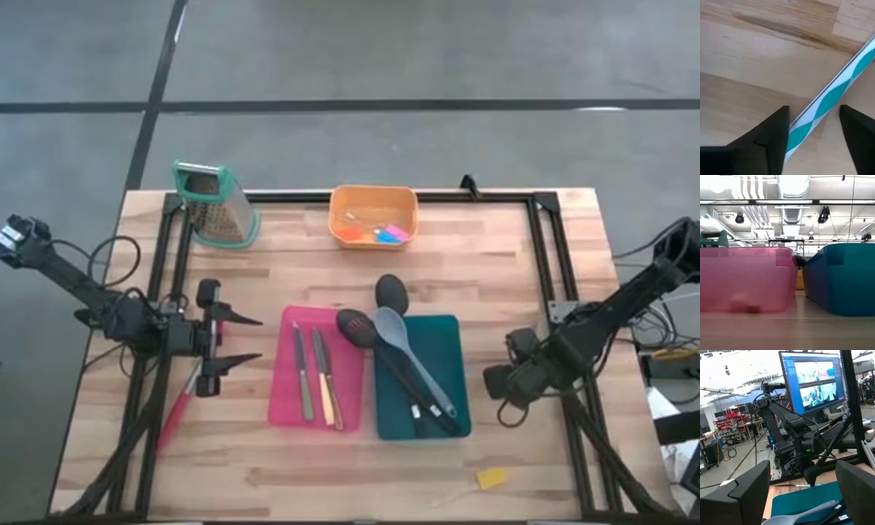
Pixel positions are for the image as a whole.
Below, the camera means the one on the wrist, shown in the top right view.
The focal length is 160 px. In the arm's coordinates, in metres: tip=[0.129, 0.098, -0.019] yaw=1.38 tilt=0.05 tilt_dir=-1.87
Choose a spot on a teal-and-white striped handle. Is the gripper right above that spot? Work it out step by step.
Teal-and-white striped handle: at (843, 79)
Spot straight below the gripper: (819, 114)
Error right in the picture ~ 0.013 m
Error up in the picture ~ 0.027 m
Picture right, in the arm's axes = (cos(yaw), sin(yaw)) = (cos(1.38), sin(1.38)) = (0.190, 0.982)
Picture up, in the arm's axes = (-sin(yaw), cos(yaw)) = (-0.982, 0.190)
Move = error right * picture right + error up * picture up = 0.013 * (0.190, 0.982) + 0.027 * (-0.982, 0.190) = (-0.024, 0.018) m
Goal = tip + move = (0.129, 0.098) + (-0.024, 0.018) = (0.105, 0.116) m
Length of the move = sqrt((-0.024)**2 + 0.018**2) = 0.030 m
Lined up (within 0.02 m)? 0.030 >= 0.02, so no
